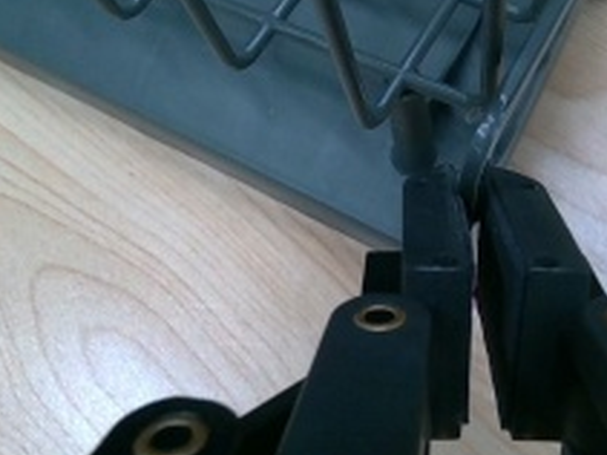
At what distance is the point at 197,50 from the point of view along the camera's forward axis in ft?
0.482

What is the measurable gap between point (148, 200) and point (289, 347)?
52 millimetres

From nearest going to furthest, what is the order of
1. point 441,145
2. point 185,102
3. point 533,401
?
point 533,401, point 441,145, point 185,102

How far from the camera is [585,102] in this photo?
5.61 inches

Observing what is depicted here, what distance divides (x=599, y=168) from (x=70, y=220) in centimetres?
12.8

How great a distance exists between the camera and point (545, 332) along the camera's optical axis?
0.073 metres

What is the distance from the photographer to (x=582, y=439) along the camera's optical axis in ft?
0.228

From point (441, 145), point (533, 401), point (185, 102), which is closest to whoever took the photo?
point (533, 401)

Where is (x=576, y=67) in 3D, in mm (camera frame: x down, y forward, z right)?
(-40, 146, 68)

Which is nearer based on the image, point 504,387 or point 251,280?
point 504,387

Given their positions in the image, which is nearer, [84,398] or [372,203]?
[372,203]

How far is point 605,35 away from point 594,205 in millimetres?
48

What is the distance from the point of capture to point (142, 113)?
0.486 feet

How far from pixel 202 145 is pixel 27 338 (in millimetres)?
61

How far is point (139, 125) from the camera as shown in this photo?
0.158 m

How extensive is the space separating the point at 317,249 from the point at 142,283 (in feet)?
0.136

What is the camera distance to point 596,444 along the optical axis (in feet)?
0.218

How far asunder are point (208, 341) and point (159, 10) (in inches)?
3.09

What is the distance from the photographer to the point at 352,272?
0.466 feet

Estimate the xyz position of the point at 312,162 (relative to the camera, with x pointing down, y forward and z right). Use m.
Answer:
(-0.013, 0.127, 0.002)

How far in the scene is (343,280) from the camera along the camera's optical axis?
0.466ft

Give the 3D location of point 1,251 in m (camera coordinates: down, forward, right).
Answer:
(0.006, 0.166, -0.071)

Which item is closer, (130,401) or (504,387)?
(504,387)
